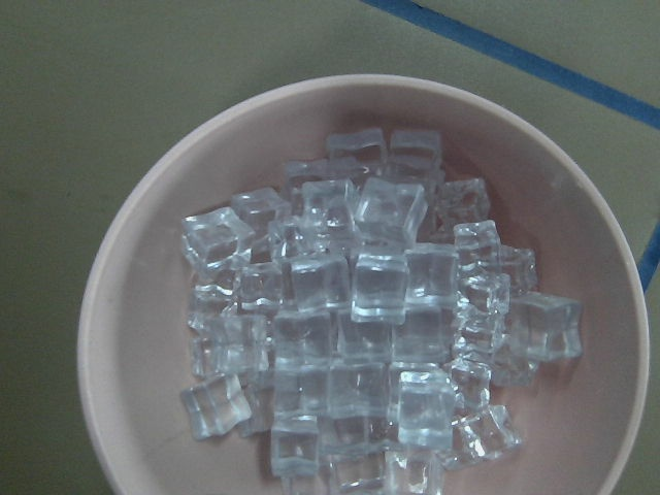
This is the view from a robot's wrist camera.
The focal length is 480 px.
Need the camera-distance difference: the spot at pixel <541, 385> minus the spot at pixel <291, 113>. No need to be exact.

40 mm

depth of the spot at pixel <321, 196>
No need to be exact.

200 mm

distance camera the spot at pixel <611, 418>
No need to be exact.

179 mm

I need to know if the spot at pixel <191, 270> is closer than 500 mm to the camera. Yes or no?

Yes

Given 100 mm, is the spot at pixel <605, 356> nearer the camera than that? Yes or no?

No

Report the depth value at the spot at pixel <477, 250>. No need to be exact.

206 mm

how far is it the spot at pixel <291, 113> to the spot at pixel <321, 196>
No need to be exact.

39 mm

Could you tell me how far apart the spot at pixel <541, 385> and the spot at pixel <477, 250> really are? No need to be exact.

70 mm

